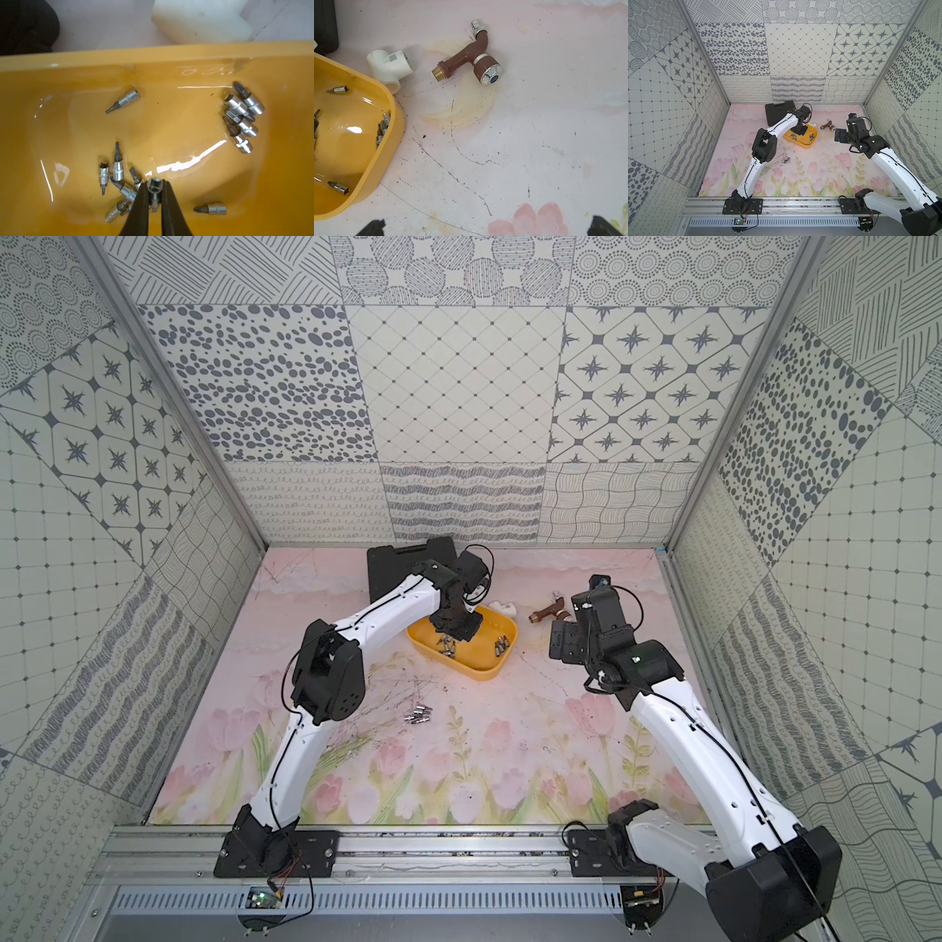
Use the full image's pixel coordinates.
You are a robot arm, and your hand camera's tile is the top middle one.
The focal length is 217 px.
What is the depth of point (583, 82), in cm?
34.2
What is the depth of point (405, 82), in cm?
35.2
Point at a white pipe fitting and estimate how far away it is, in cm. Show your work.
Pixel: (388, 67)
Edges: (371, 51), (403, 77)
Size in the image = √((403 - 371)² + (77 - 51)²) = 41 px
Actual size ≈ 6.1 cm
Distance from the camera = focal length × actual size / size in the image = 217 × 6.1 / 41 = 32.3 cm
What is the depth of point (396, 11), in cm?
39.5
